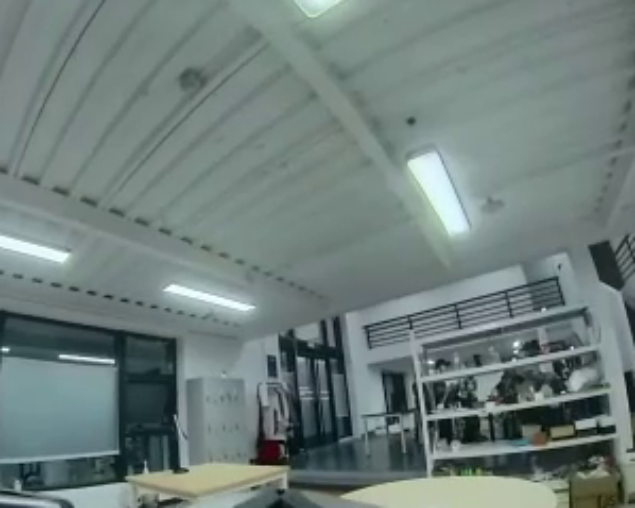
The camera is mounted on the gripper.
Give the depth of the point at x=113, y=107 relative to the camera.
1.70 meters.
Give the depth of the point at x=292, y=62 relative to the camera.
1.51 meters.
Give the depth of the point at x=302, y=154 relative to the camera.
2.35 meters.
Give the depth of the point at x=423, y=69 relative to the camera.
1.83 meters.
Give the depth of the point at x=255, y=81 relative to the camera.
1.78 meters.
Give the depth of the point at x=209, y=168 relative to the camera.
2.32 meters.
